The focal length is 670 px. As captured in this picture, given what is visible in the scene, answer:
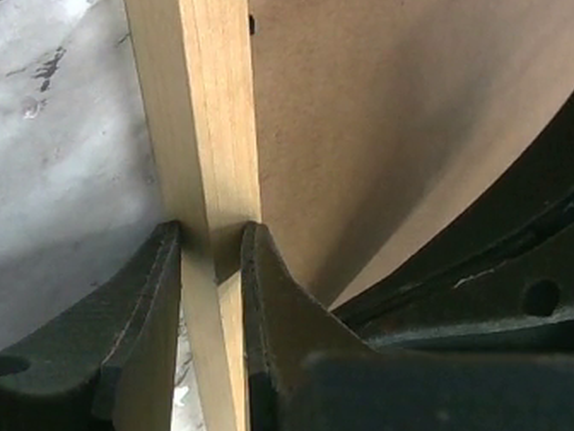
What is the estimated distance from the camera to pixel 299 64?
6.25 inches

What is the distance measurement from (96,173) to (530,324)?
0.338 ft

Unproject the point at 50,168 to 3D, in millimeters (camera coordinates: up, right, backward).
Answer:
(8, -42, -117)

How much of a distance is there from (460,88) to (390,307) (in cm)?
9.7

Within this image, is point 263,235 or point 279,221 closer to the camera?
point 263,235

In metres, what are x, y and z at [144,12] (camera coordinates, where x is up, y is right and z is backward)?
(0.034, -0.024, -0.110)

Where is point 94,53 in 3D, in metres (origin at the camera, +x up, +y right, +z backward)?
(0.028, -0.033, -0.112)

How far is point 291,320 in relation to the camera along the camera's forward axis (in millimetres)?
92

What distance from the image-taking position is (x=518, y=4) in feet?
0.817

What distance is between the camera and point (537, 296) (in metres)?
0.161

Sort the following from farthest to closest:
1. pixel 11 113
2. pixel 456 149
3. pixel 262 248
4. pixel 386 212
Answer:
pixel 456 149, pixel 386 212, pixel 262 248, pixel 11 113

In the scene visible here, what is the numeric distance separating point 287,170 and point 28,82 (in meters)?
0.083

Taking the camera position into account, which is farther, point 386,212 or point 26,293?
point 386,212

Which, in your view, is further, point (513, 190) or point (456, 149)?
point (456, 149)

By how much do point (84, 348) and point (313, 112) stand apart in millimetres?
107

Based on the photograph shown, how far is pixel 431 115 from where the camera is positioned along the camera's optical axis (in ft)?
0.772

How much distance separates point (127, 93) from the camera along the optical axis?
0.401ft

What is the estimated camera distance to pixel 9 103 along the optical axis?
104mm

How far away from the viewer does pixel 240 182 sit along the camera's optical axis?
0.139m

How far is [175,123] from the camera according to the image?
124 millimetres

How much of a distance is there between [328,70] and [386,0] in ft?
0.089

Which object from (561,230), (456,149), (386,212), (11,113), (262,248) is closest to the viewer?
(11,113)

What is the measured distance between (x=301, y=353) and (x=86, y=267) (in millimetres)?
71
